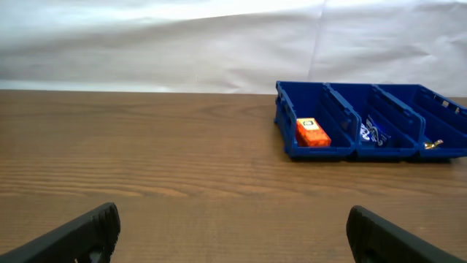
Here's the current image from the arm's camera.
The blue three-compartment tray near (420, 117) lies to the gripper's right.
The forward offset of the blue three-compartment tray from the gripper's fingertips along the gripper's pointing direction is 10.7 in.
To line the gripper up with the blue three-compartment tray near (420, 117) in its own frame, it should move 10.7 in to the right and 2.5 in down.
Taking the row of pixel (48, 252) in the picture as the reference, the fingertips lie above it.
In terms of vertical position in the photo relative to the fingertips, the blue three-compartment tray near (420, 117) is further up.
